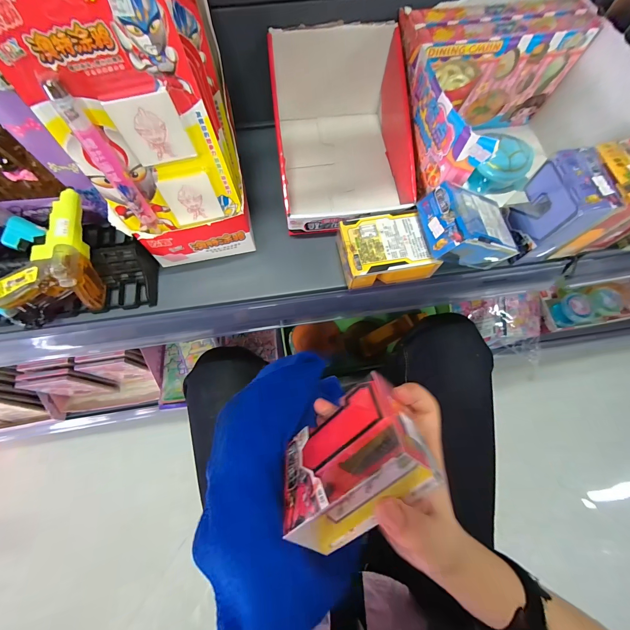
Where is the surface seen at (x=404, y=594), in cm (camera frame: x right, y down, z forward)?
(10.4, 32.7, 34.0)

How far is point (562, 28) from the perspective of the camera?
0.326m

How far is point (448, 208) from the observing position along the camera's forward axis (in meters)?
0.297

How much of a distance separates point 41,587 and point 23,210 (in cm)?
144.7

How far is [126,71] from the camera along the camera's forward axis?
199 mm

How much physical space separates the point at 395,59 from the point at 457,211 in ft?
0.780

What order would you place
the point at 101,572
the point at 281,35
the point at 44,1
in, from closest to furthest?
the point at 44,1 < the point at 281,35 < the point at 101,572

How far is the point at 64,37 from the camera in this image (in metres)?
0.179

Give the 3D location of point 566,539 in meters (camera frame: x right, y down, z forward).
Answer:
(1.489, 1.326, 1.721)

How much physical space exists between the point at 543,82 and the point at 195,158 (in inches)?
17.85

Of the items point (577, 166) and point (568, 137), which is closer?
point (577, 166)

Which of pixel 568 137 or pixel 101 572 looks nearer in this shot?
pixel 568 137

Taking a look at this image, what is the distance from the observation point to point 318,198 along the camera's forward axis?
0.390 m

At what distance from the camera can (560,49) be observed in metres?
0.343

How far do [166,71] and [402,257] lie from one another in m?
0.257

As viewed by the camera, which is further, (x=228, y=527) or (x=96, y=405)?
(x=96, y=405)

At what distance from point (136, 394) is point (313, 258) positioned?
2.146 feet

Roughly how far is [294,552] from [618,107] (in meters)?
0.554

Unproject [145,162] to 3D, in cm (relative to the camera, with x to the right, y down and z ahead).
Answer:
(-14.5, -13.0, 24.9)

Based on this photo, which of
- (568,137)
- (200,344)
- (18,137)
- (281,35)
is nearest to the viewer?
(18,137)

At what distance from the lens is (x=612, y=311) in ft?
2.364

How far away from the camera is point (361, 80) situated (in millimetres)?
410

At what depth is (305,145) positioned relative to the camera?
429 millimetres
